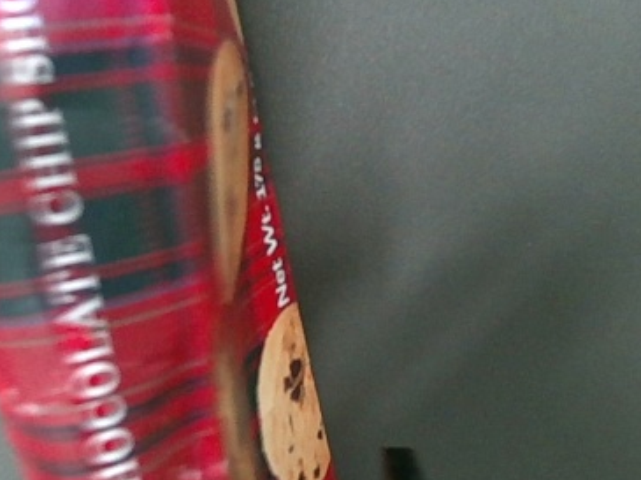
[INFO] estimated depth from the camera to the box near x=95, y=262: 8.4 cm
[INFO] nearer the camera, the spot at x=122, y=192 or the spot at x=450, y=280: The spot at x=122, y=192
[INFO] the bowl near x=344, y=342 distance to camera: Can't see any bowl
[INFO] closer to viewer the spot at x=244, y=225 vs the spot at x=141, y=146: The spot at x=141, y=146
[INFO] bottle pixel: Not visible
